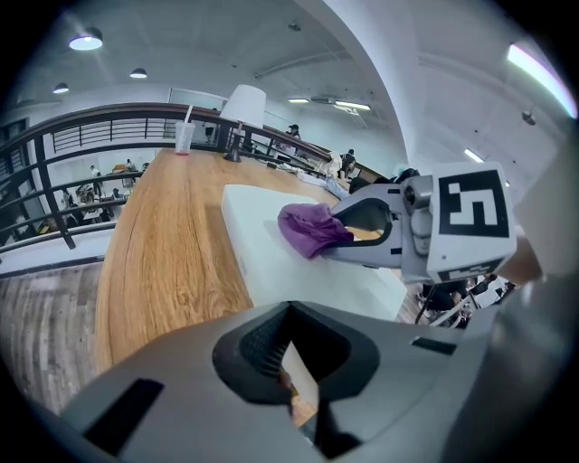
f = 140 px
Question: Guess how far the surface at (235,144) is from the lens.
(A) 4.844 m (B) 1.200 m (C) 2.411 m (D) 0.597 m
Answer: (D) 0.597 m

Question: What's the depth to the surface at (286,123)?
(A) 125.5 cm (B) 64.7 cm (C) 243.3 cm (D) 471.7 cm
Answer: (D) 471.7 cm

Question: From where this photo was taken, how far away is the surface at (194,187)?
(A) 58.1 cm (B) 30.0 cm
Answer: (B) 30.0 cm

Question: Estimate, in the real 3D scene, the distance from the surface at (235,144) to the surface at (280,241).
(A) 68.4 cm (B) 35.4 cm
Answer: (A) 68.4 cm

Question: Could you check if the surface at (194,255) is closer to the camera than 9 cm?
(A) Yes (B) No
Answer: (B) No

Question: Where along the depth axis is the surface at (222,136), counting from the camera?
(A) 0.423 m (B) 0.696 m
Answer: (B) 0.696 m

